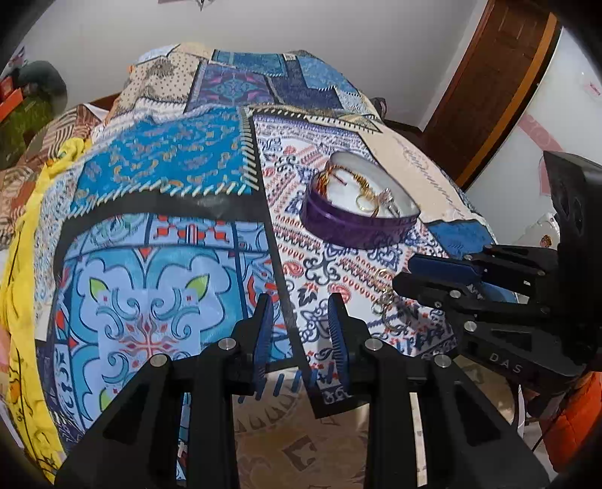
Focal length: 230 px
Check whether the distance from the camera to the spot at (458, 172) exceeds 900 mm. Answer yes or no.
yes
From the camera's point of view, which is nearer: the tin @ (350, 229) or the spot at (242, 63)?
The tin @ (350, 229) is the nearer one.
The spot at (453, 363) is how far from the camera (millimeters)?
Approximately 61 mm.
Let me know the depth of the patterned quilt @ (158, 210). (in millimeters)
About 155 mm from the camera.
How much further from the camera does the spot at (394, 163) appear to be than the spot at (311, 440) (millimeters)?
About 226 mm.
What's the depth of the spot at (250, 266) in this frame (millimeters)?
That's 164 mm.
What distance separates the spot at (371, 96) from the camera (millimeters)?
Around 1562 mm.
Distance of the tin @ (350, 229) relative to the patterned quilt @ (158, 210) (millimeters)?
Best guess: 150 mm.
